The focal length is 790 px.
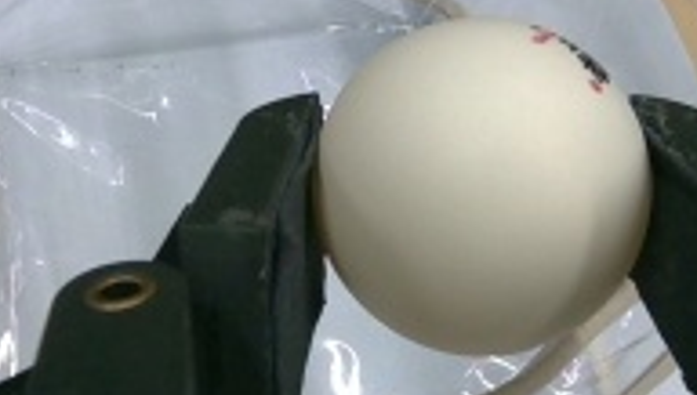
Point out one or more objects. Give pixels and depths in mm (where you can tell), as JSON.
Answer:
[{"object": "white ball", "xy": [481, 183], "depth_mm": 80}, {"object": "clear bag", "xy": [186, 96]}]

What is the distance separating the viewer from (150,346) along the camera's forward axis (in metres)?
0.065

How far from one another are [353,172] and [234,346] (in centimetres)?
2.3

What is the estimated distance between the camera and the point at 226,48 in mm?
372

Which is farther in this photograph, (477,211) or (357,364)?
(357,364)

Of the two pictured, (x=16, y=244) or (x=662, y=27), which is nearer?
(x=16, y=244)

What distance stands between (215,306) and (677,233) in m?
0.048

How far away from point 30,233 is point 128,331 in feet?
0.916

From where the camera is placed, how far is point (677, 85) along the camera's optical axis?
410 mm

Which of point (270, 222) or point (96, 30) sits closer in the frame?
point (270, 222)

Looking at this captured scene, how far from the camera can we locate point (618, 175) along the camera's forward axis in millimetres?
83

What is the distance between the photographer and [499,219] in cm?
8.0

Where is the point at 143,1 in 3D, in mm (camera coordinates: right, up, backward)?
(-96, 93, -372)

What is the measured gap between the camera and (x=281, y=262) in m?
0.077

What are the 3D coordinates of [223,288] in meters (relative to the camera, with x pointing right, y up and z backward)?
(-0.011, -0.008, -0.074)

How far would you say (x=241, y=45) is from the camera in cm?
37.4

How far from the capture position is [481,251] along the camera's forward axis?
0.264 feet
